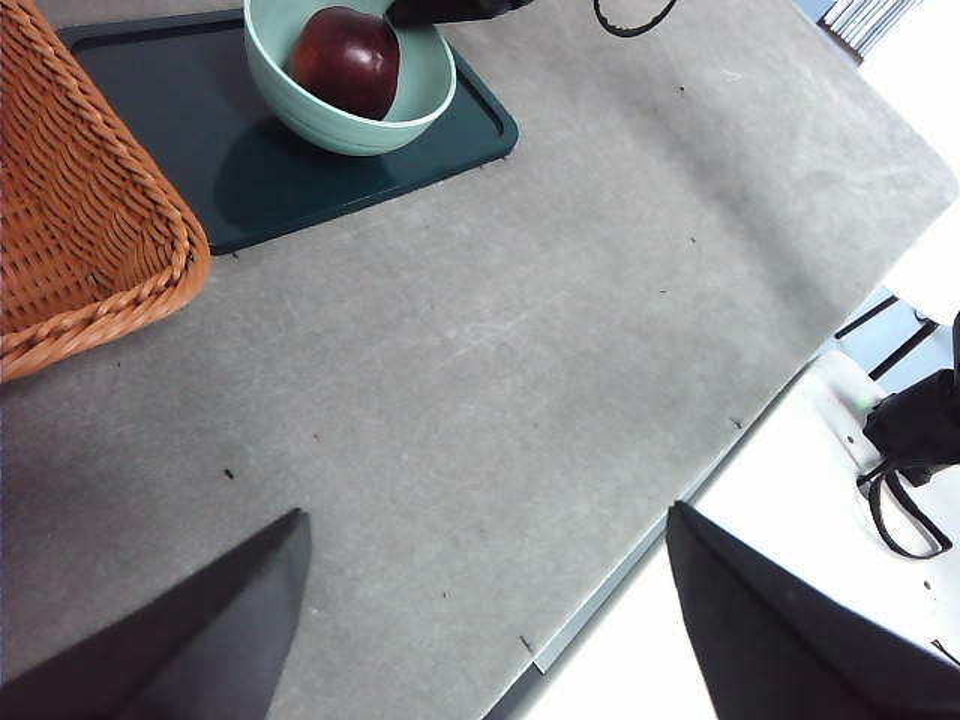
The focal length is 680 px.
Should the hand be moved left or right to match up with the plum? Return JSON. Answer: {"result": "left"}
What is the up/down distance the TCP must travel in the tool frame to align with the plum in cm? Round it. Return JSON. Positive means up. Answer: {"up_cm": 10}
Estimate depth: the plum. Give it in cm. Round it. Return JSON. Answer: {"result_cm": 38}
